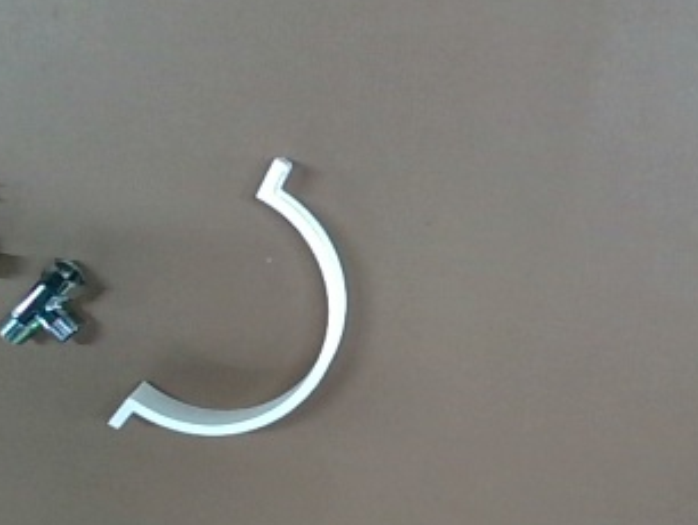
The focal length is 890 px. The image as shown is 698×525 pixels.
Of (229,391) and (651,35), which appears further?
(229,391)

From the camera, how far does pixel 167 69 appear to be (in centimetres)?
53.8

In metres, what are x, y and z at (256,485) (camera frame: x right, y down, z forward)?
(-0.057, 0.142, 0.575)

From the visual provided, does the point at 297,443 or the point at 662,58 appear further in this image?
the point at 297,443

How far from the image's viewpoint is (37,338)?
22.67 inches

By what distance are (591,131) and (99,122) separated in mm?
295

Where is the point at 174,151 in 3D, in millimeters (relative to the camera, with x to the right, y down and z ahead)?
(-103, -67, 546)

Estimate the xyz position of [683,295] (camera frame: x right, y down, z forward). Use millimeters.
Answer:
(204, 20, 521)

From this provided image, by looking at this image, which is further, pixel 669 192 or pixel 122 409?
pixel 122 409

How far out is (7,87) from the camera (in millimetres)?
552

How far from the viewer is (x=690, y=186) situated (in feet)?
1.675

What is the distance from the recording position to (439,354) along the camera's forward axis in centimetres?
54.6

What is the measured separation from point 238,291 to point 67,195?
4.67 inches

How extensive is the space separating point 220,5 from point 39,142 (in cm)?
13.8

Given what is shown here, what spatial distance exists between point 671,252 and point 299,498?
0.280 m

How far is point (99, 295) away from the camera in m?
0.566

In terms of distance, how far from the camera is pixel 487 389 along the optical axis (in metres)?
0.546

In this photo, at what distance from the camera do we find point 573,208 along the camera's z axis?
0.521 m

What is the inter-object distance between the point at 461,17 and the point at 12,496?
416 mm

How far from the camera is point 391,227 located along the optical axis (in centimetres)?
53.7

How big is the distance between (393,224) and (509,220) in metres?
0.070
